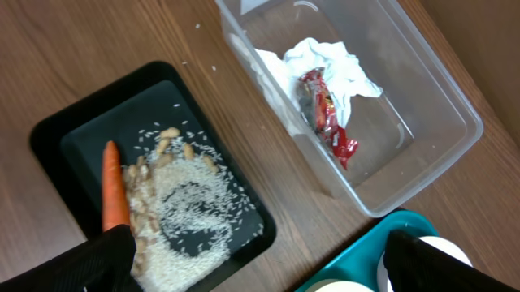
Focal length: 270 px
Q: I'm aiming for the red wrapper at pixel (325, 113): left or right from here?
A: right
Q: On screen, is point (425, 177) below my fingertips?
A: No.
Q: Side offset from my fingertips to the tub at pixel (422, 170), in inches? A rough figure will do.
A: Just about 7 inches to the right.
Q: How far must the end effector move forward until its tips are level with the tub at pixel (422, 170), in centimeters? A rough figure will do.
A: It's 19 centimeters.
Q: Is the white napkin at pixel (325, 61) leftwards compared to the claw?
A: No
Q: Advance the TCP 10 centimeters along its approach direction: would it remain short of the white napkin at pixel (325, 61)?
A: Yes
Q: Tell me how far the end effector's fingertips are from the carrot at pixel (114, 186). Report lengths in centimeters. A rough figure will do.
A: About 29 centimeters straight-line.
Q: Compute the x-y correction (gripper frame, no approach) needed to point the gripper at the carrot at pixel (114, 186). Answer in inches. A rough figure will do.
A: Shift 7 inches to the left and 4 inches down.
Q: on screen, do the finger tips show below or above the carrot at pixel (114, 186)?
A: In the camera image, the finger tips are below the carrot at pixel (114, 186).
